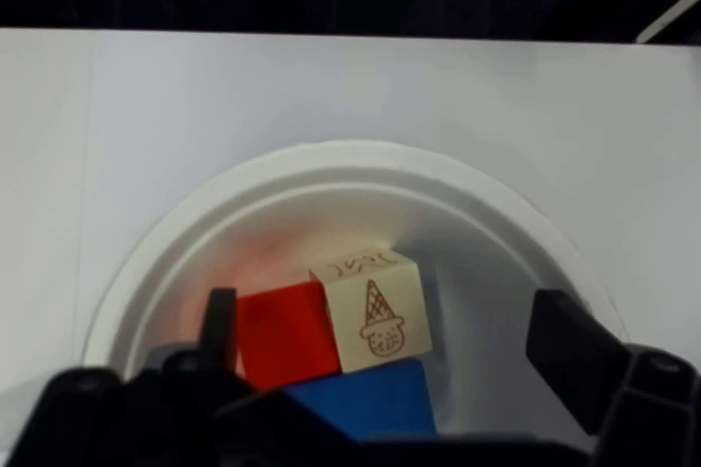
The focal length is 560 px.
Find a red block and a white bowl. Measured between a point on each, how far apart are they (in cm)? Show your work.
Red block: pixel (287, 345), depth: about 18.4 cm
White bowl: pixel (348, 152), depth: about 17.4 cm
Offset across the image: about 6.4 cm
Depth offset = 18.4 - 17.4 = 1.0 cm
Distance = sqrt(offset across the image^2 + depth offset^2) = sqrt(6.4^2 + 1.0^2) = 6.5 cm
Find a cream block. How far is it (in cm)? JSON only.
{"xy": [383, 317], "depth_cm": 18.2}
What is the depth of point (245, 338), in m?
0.186
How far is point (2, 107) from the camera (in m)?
0.233
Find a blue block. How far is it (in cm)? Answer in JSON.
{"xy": [372, 401], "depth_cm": 18.0}
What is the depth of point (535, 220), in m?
0.169
